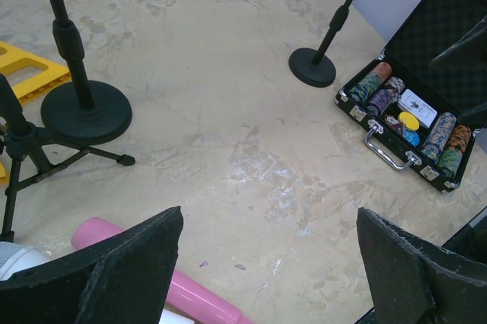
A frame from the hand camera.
Would the hand remain short of the pink microphone following a 1.6 cm forward move along its axis?
Answer:
Yes
Robot, is the round-base stand near (90, 126) under 30 cm from your finger tips?
Answer:
No
Is the gripper more to the left than the pink microphone is?
Answer:
No
right of the claw: the tripod near (25, 140)?
Answer:
No
what is distance of the tripod near (25, 140) to the camera
[centimeters]
Answer:
Maybe 29.0 cm.
